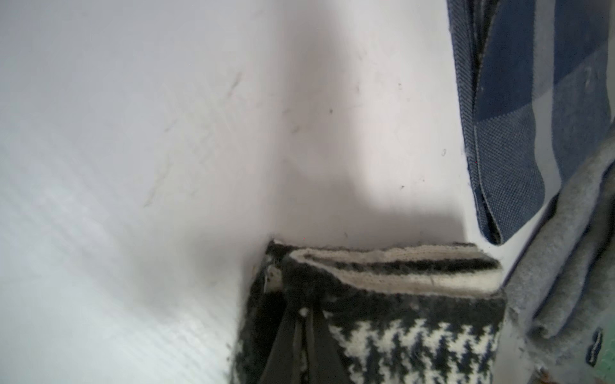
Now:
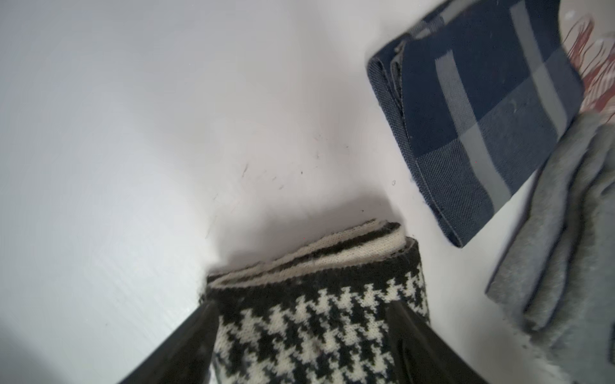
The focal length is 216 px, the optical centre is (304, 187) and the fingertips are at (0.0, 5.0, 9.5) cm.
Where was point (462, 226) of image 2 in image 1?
[507, 219]
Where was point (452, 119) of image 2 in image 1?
[532, 75]
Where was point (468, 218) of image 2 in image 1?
[516, 211]
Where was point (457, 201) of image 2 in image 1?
[508, 188]
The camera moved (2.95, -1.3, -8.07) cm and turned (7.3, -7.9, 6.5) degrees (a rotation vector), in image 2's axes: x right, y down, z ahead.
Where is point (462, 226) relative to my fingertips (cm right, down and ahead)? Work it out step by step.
Match in image 1: (507, 219)
Lens distortion: small
With the camera's turn undone = (507, 219) rotated by (-7.3, 7.9, -6.5) degrees = (583, 226)
Parallax in x = 583 − 462 = 121 px
Pixels from centre = 583 − 304 = 279 px
Depth = (focal length × move right − pixels from centre × move ahead) ÷ parallax = (216 × 2.95 − 279 × (-8.07)) ÷ 121 = (637.2 − (-2251.53)) ÷ 121 = 2888.73 ÷ 121 = 23.9 cm
Right of the camera ≈ 17.6 cm
Down from the camera ≈ 4.0 cm
From the fingertips = (right, down, depth) − fingertips = (17.6, 4.0, 23.9) − (0.0, 5.0, 9.5) = (17.6, -1.0, 14.4) cm
Between the fingers? no
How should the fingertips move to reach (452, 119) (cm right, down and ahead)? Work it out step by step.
Match in image 1: (532, 75)
Lens distortion: small
With the camera's turn undone = (532, 75) rotated by (-7.3, 7.9, -6.5) degrees = (570, 64)
Parallax in x = 570 − 452 = 118 px
Pixels from centre = 570 − 304 = 266 px
Depth = (focal length × move right − pixels from centre × move ahead) ÷ parallax = (216 × 2.95 − 266 × (-8.07)) ÷ 118 = (637.2 − (-2146.62)) ÷ 118 = 2783.82 ÷ 118 = 23.6 cm
Right of the camera ≈ 16.2 cm
Down from the camera ≈ -7.0 cm
From the fingertips = (right, down, depth) − fingertips = (16.2, -7.0, 23.6) − (0.0, 5.0, 9.5) = (16.2, -12.0, 14.1) cm
Between the fingers? no
